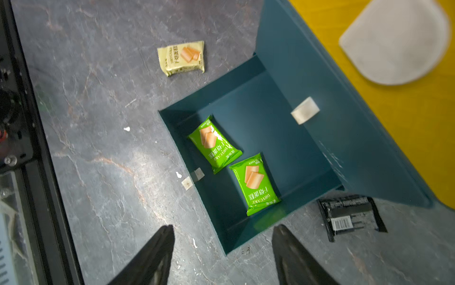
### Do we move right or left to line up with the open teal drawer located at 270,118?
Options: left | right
right

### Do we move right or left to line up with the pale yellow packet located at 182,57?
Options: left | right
left

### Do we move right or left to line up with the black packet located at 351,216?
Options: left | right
right

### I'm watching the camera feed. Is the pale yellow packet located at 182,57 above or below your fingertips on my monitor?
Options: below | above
above

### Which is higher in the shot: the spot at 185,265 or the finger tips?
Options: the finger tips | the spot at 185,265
the finger tips

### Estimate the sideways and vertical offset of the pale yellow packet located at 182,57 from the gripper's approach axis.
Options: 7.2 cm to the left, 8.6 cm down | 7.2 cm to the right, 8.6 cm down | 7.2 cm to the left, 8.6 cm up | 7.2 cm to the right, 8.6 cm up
7.2 cm to the left, 8.6 cm up

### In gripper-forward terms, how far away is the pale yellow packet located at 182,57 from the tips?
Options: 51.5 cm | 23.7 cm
23.7 cm

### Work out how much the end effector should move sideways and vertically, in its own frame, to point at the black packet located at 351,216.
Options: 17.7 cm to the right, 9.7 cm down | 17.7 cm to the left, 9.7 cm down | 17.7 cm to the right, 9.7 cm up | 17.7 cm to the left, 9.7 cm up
17.7 cm to the right, 9.7 cm down

